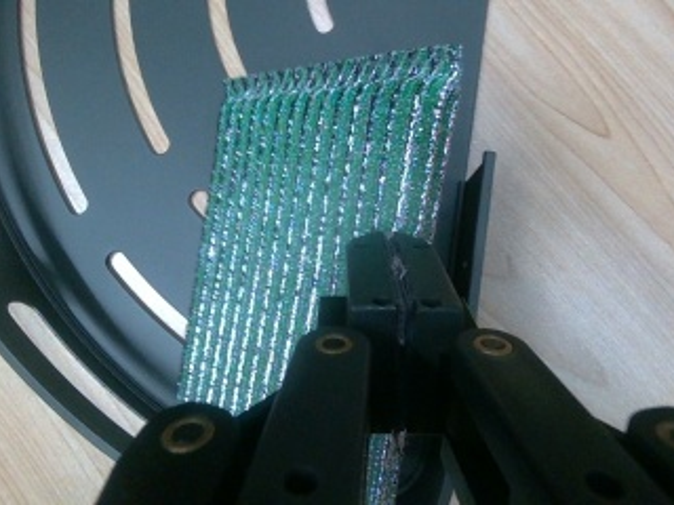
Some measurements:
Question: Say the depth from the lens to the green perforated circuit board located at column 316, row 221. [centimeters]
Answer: 13.2 centimetres

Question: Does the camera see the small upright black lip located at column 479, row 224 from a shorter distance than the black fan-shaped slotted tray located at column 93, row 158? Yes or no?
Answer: Yes

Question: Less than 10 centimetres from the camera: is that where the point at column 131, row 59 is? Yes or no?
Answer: No

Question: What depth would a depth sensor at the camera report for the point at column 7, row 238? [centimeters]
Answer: 17.8 centimetres

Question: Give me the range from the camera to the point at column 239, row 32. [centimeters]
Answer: 18.4 centimetres

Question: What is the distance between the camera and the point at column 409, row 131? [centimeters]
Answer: 11.3 centimetres

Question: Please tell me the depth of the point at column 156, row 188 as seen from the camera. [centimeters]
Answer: 18.0 centimetres

